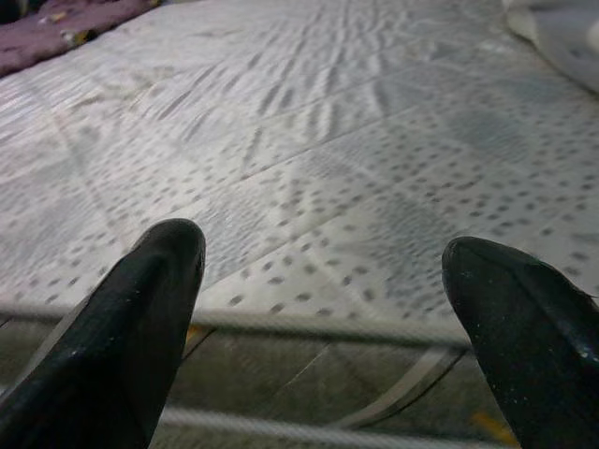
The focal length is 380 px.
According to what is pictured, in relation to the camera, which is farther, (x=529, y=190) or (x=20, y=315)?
(x=529, y=190)

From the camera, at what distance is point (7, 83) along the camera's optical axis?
771 mm

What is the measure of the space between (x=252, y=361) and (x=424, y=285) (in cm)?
11.4

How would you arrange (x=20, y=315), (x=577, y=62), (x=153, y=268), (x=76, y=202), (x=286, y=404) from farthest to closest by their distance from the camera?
(x=577, y=62) > (x=76, y=202) > (x=20, y=315) > (x=286, y=404) > (x=153, y=268)

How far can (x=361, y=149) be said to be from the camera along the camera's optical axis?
14.56 inches

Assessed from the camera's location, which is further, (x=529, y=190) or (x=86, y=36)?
(x=86, y=36)

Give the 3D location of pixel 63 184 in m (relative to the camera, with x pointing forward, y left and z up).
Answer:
(0.395, 0.251, 0.041)

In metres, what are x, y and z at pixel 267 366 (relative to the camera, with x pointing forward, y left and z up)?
(0.226, 0.021, -0.085)

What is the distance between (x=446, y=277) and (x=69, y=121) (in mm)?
604

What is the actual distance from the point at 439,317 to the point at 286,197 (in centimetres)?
15.8

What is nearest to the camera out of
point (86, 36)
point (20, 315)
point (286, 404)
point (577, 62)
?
point (286, 404)

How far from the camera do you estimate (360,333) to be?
0.702 feet

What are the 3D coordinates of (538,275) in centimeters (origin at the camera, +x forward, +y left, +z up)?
(7.1, -4.4, -1.0)

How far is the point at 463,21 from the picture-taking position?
70.5 centimetres

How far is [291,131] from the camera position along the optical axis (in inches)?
16.57

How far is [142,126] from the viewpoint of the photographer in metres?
0.487

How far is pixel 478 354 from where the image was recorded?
8.6 cm

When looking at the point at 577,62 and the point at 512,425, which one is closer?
the point at 512,425

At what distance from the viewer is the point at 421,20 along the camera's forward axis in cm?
74.9

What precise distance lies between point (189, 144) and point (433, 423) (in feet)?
1.171

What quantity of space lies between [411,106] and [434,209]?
0.197 meters

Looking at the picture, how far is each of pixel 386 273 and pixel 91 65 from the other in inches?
33.06

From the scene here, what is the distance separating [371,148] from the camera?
1.212 ft
